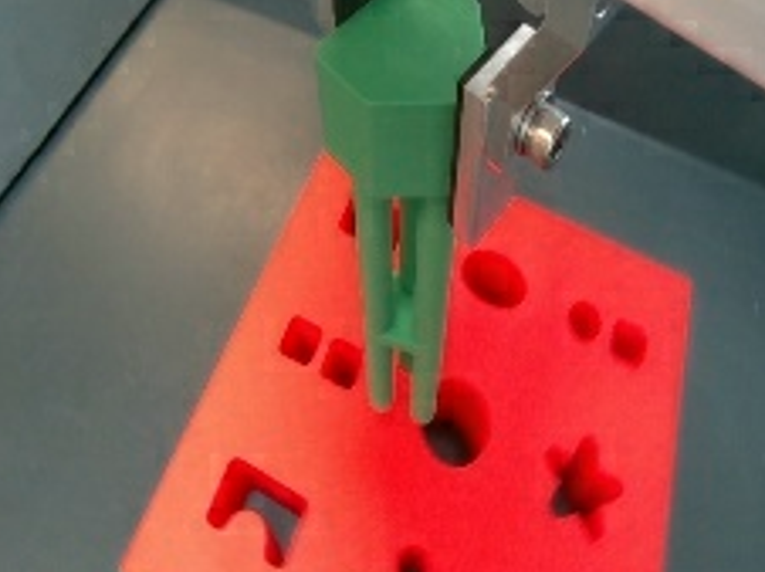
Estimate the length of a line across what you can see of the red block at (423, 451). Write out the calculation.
True size ≈ 23.3 cm
Edges: (202, 404), (669, 504)
Apparent size = √((669 − 202)² + (504 − 404)²) = 478 px
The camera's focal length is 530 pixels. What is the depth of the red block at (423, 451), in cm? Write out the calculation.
Distance from the camera = focal length × true size ÷ apparent size = 530 × 23.3 ÷ 478 = 25.8 cm
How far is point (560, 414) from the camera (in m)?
0.270
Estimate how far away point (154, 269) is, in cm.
35.0
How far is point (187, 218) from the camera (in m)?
0.366
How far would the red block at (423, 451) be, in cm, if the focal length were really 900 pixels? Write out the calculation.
Distance from the camera = focal length × true size ÷ apparent size = 900 × 23.3 ÷ 478 = 43.9 cm
